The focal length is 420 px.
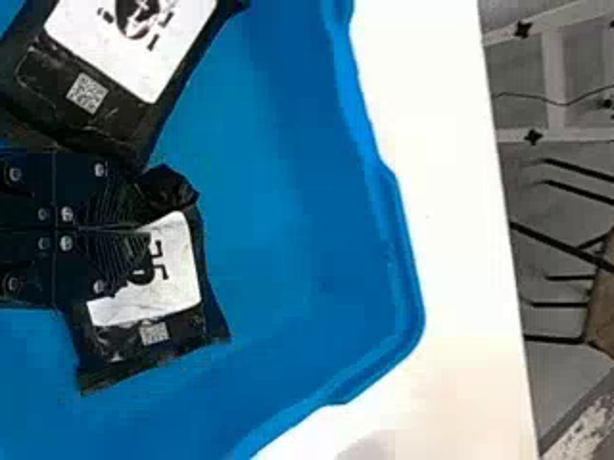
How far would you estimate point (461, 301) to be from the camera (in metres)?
0.41

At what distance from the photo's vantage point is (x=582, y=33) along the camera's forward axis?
5.546 feet

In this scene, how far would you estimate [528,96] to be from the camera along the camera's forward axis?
1535 mm

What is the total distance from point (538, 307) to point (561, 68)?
1190 millimetres

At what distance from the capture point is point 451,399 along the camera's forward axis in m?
0.44

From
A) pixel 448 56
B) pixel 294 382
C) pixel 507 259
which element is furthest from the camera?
pixel 507 259

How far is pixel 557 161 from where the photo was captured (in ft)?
5.57

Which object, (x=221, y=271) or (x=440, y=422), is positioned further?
(x=440, y=422)

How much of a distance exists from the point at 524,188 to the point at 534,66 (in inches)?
18.28

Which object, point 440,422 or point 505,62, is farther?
point 505,62

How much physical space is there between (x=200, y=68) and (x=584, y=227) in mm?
2193

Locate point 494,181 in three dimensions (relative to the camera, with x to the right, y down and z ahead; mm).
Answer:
(177, -47, 405)

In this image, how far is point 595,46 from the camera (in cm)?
174.9

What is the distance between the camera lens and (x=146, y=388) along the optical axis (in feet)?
0.84

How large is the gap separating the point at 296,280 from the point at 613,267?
120.0cm

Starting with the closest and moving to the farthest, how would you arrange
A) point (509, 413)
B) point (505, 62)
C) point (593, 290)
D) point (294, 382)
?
point (294, 382) < point (509, 413) < point (593, 290) < point (505, 62)

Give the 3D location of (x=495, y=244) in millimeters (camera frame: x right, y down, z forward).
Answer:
(187, 14, 425)

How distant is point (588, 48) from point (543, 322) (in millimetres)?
1184

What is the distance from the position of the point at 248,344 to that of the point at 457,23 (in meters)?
0.30

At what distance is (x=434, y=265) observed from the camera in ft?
1.26

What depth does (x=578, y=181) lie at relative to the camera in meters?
1.89

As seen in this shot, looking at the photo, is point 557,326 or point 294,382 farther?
point 557,326

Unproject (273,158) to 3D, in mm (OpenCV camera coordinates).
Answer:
(-23, -48, 277)
